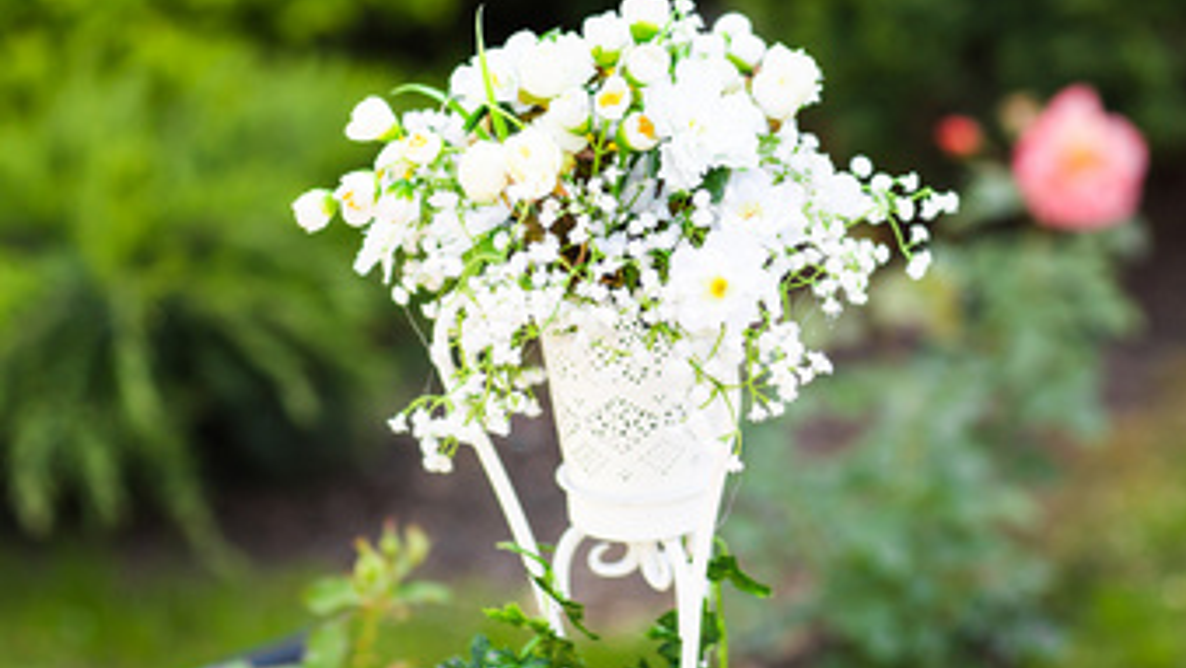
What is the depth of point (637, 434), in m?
1.303
